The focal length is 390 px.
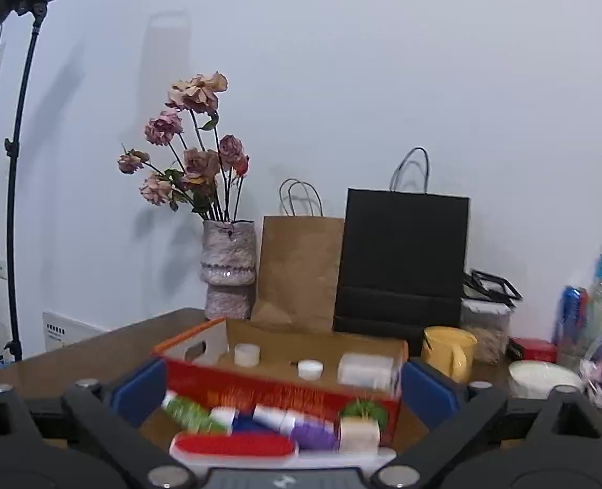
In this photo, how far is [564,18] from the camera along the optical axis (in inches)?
26.73

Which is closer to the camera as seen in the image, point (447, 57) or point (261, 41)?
point (447, 57)

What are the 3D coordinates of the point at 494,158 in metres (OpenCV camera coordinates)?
(0.428, -0.194, 0.781)

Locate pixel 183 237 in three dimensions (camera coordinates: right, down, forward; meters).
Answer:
(-0.329, -0.020, 1.065)

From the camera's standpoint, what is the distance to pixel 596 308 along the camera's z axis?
0.66m

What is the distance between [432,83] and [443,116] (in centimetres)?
8.4

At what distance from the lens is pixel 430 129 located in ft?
2.71

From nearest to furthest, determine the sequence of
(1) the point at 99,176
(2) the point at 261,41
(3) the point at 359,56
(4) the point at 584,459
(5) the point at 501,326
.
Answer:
(4) the point at 584,459 → (5) the point at 501,326 → (3) the point at 359,56 → (2) the point at 261,41 → (1) the point at 99,176

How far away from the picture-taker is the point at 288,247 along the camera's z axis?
0.90m

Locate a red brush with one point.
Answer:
(232,445)

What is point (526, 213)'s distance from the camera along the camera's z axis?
762mm

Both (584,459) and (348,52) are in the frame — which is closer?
(584,459)

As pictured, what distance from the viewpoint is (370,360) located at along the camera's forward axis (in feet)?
2.00

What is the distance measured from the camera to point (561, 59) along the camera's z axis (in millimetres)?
699

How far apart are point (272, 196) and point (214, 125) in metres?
0.28

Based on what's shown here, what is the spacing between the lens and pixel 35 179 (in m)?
1.31

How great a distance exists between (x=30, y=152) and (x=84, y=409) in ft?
5.64

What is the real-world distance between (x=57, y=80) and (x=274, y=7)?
3.145 feet
